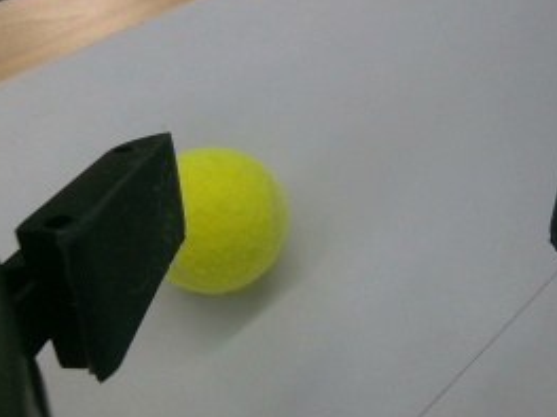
<question>closer one? the point at (524, 121) / the tennis ball located at (231, 219)</question>
<answer>the tennis ball located at (231, 219)</answer>
<question>closer one? the point at (47, 310) / the point at (367, 216)</question>
<answer>the point at (47, 310)</answer>
<question>closer one? the point at (136, 382) / the point at (272, 121)</question>
<answer>the point at (136, 382)</answer>
<question>Let me know the depth of the point at (34, 51).</question>
<answer>0.345 m</answer>
<question>The tennis ball located at (231, 219) is how far from the point at (367, 216)?</question>
<answer>0.094 m</answer>
<question>Depth reading at the point at (56, 62)?</question>
<answer>0.312 m</answer>
<question>how far is it the point at (272, 121) to the point at (34, 51)</question>
<answer>0.186 m</answer>
